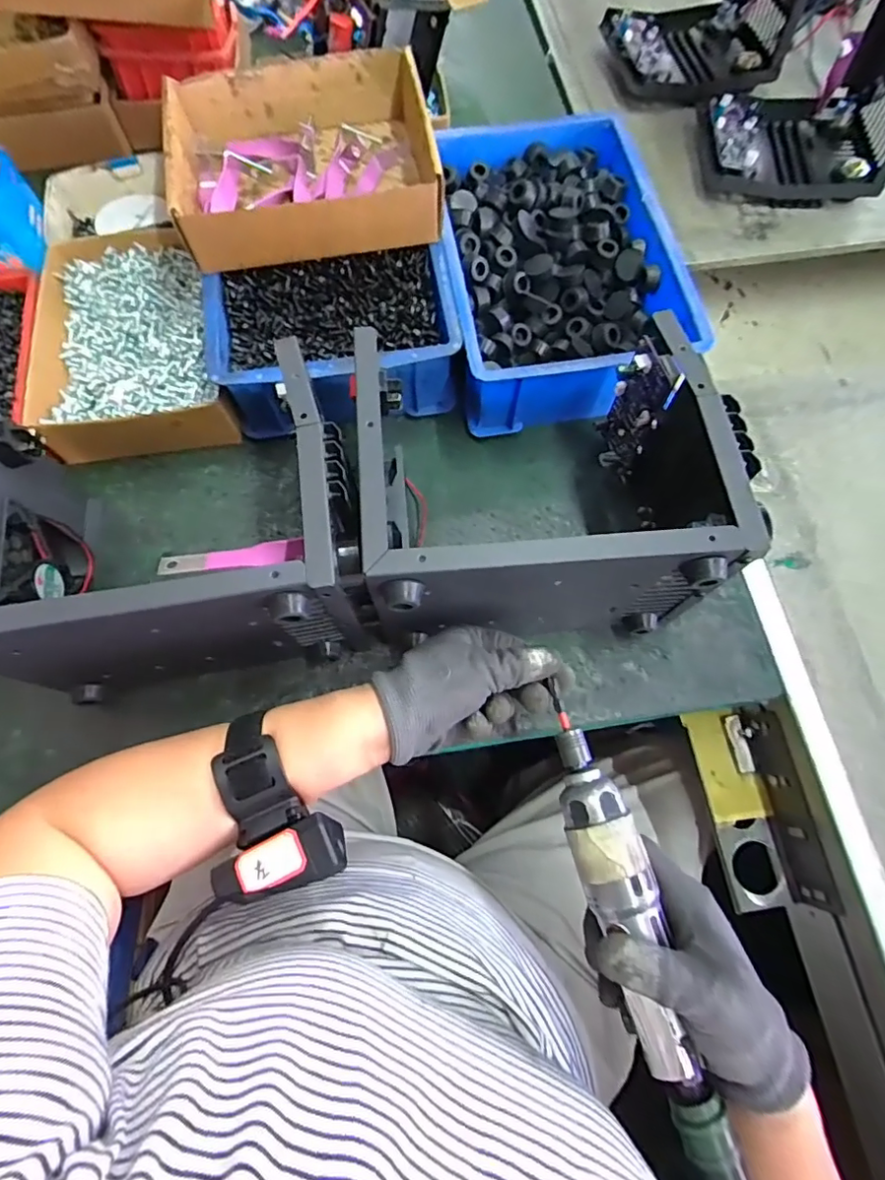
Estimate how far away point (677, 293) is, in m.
0.49
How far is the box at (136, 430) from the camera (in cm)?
50.7
